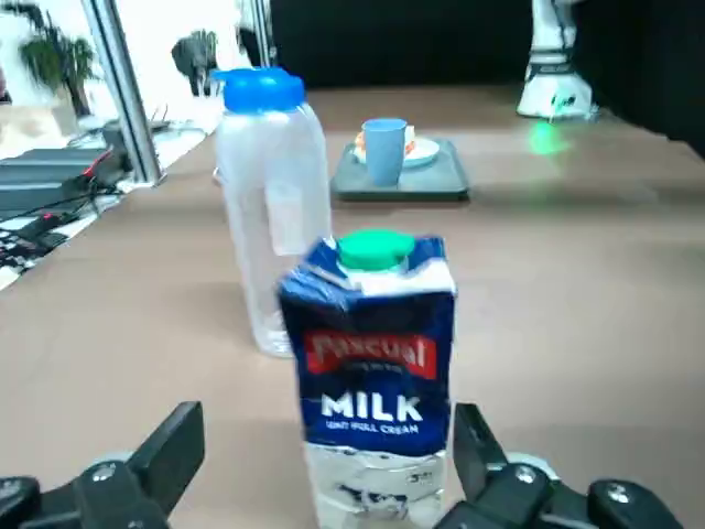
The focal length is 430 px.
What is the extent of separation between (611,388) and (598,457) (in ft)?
0.257

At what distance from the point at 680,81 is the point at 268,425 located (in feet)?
3.896

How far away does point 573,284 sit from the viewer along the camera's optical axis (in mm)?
503

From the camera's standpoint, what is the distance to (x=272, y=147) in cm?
31.4

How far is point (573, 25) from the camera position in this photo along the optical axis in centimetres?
114.3

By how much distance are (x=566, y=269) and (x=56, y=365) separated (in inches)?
22.92

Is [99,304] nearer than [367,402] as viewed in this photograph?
No

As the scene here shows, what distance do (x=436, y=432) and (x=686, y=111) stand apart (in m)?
1.141

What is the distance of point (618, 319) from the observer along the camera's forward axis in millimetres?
446

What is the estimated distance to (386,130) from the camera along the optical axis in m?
0.731

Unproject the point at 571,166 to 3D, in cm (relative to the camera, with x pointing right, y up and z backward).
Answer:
(43.8, 20.9, -85.8)

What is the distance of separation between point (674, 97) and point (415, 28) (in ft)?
3.498

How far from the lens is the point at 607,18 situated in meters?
1.177

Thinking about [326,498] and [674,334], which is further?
[674,334]

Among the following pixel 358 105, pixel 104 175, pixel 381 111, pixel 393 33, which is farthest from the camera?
pixel 393 33

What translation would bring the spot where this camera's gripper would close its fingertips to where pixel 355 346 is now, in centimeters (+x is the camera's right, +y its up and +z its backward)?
(0.9, 1.9, -2.4)

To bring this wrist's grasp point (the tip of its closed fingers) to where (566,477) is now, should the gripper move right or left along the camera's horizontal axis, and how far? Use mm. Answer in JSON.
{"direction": "right", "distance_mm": 159}

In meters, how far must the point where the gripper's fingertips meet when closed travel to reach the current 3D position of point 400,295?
0.049

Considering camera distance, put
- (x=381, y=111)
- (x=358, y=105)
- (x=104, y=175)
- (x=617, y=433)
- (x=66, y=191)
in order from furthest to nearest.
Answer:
(x=358, y=105)
(x=381, y=111)
(x=104, y=175)
(x=66, y=191)
(x=617, y=433)

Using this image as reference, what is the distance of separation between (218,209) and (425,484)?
2.103 feet

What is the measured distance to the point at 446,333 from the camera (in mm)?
171

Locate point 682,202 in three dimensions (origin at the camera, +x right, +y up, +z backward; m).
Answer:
(0.535, 0.112, -0.691)

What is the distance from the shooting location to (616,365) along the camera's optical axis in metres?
0.390

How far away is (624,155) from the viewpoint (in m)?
0.905

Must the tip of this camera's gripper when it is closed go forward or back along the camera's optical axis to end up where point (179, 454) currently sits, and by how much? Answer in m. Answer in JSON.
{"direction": "back", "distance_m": 0.034}

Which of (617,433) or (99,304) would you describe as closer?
(617,433)

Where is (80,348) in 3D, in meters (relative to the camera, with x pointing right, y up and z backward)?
(-0.288, -0.082, -0.447)
